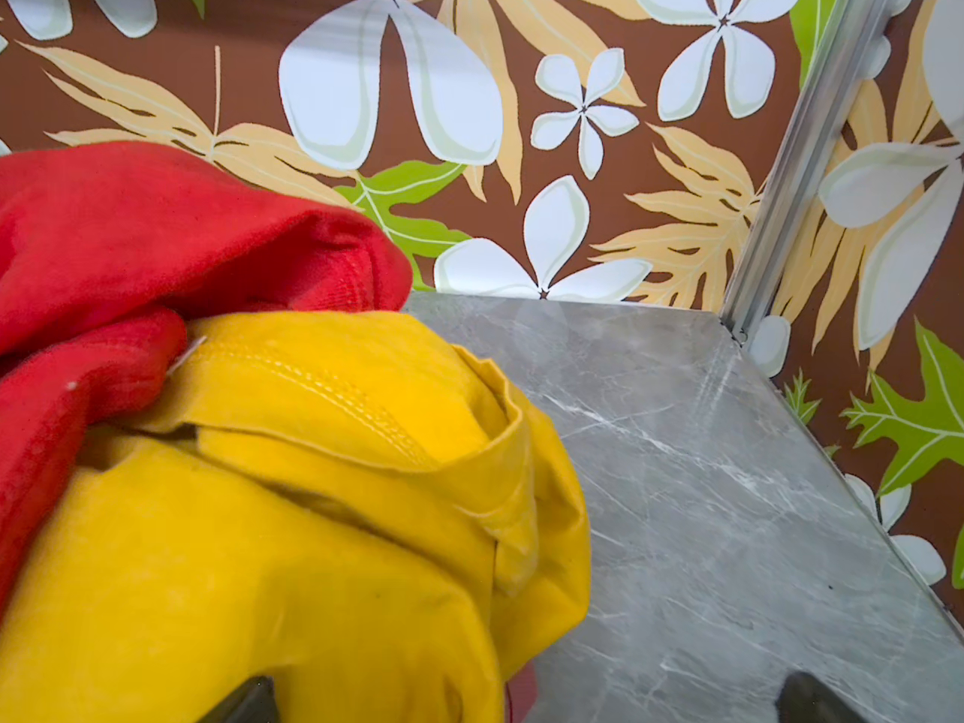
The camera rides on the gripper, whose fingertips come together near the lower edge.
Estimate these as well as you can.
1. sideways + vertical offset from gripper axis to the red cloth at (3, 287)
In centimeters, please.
The sideways and vertical offset from the gripper's axis to the red cloth at (3, 287) is 11.2 cm to the left and 6.1 cm up.
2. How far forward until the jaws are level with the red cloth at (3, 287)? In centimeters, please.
Looks like 4.9 cm.
